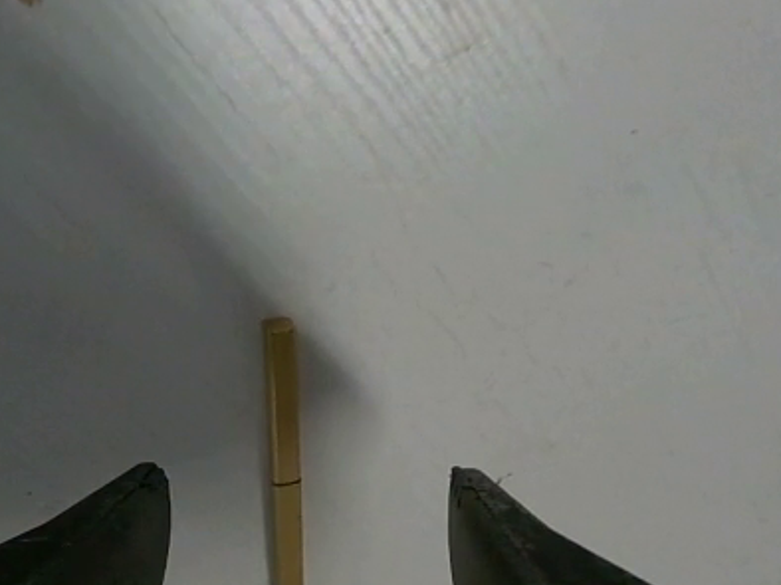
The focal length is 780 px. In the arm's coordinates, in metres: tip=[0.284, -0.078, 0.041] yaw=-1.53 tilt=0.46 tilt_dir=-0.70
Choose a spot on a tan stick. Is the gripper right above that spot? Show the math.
Tan stick: at (280, 334)
Where the gripper would land: (268, 406)
Error right in the picture ≈ 0.004 m
Error up in the picture ≈ 0.017 m
Picture right, in the arm's axes = (cos(yaw), sin(yaw)) = (cos(-1.53), sin(-1.53)) = (0.041, -0.999)
Picture up, in the arm's axes = (-sin(yaw), cos(yaw)) = (0.999, 0.041)
Move = error right × picture right + error up × picture up = 0.004 × (0.041, -0.999) + 0.017 × (0.999, 0.041) = (0.017, -0.003) m
Goal = tip + move = (0.284, -0.078) + (0.017, -0.003) = (0.301, -0.081) m
Length of the move = √(0.017² + (-0.003)²) = 0.017 m
Lined up (within 0.02 m)? 0.017 < 0.02, so yes
